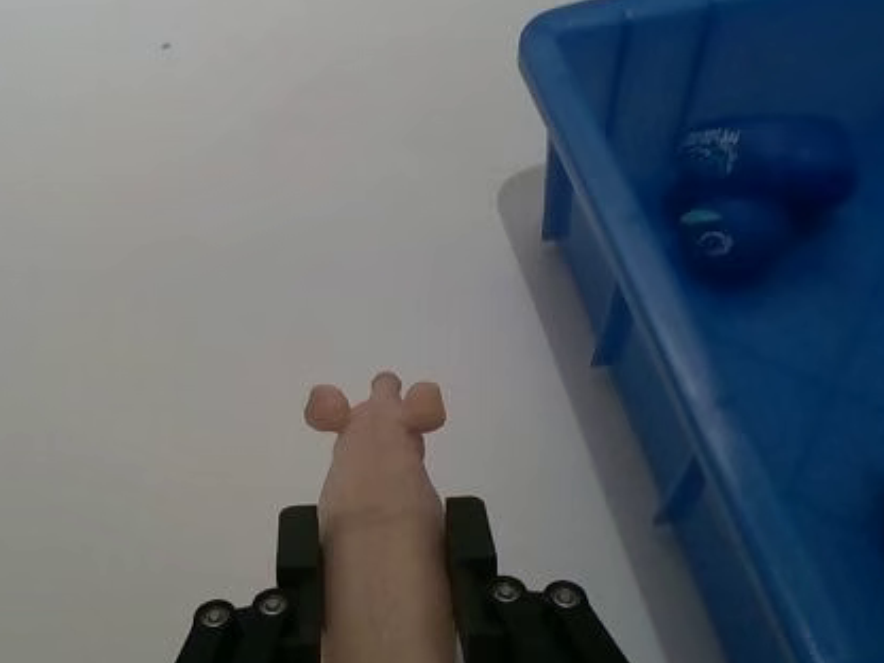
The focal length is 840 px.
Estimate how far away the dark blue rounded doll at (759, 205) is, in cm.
22.8
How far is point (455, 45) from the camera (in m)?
0.32
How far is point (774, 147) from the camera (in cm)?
22.2
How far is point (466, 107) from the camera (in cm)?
29.8
